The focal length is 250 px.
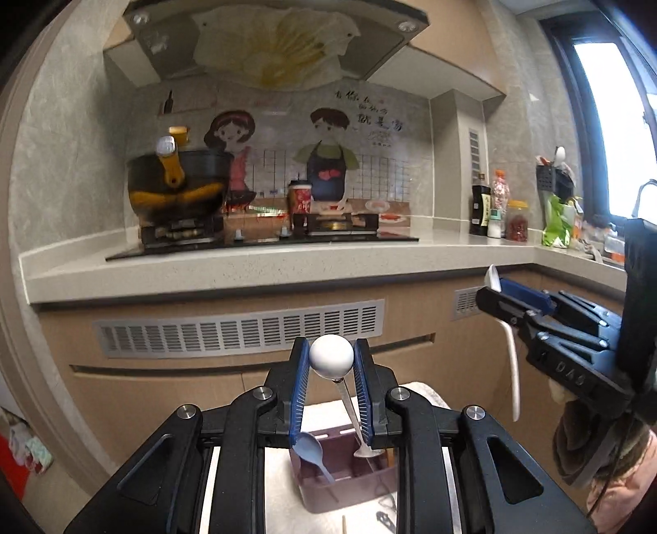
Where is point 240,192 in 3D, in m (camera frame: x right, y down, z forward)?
(-0.334, -0.320, 0.874)

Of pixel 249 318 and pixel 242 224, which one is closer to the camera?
pixel 249 318

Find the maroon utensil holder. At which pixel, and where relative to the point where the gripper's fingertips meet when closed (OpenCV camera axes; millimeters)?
[349, 489], offset (26, 231, 103)

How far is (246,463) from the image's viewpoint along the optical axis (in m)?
0.049

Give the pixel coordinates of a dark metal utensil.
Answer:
(386,520)

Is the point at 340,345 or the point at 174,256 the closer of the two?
the point at 340,345

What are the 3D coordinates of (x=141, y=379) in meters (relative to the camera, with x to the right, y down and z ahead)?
(-0.386, 0.209, 0.381)

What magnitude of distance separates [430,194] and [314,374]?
999 mm

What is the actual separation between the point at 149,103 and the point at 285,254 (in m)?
0.988

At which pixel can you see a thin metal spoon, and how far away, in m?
(331, 356), 0.110 m

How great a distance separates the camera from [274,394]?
0.078 m

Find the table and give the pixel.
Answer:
[283, 493]

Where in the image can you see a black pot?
(177, 185)

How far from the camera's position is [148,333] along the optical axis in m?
0.366

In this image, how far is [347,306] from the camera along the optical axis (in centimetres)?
46.8

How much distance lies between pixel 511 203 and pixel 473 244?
51.2cm

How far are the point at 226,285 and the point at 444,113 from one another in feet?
3.874

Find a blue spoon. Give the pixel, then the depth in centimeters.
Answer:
(310, 448), 28.1 centimeters

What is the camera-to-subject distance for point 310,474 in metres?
0.308

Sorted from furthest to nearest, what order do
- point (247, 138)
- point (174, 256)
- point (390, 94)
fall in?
point (390, 94)
point (247, 138)
point (174, 256)

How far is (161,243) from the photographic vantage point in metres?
0.533

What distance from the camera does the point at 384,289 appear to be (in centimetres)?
48.5

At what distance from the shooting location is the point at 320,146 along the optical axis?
2.988 ft
